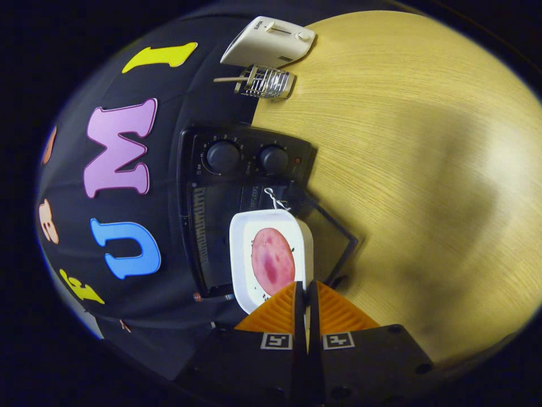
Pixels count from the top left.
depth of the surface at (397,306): 6.4in
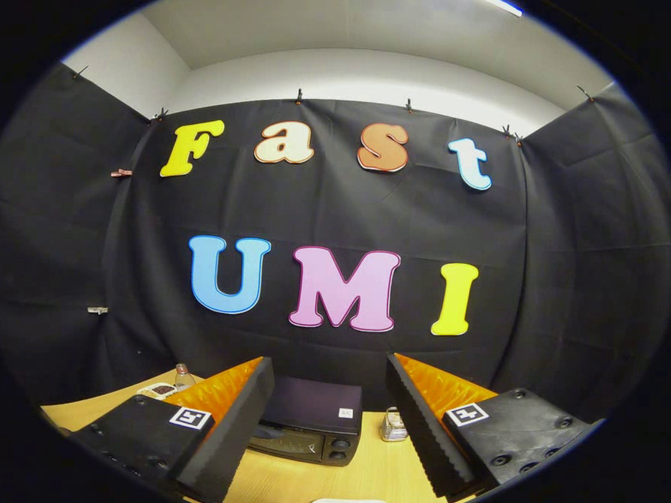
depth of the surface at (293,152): 35.2in
